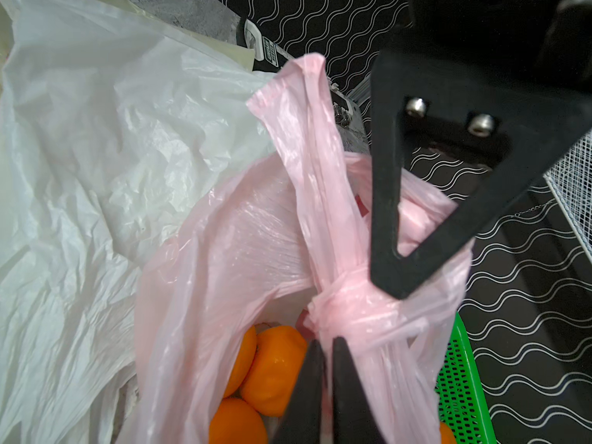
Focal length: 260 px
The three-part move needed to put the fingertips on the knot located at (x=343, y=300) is 4 mm right, 12 mm up and 13 mm forward.
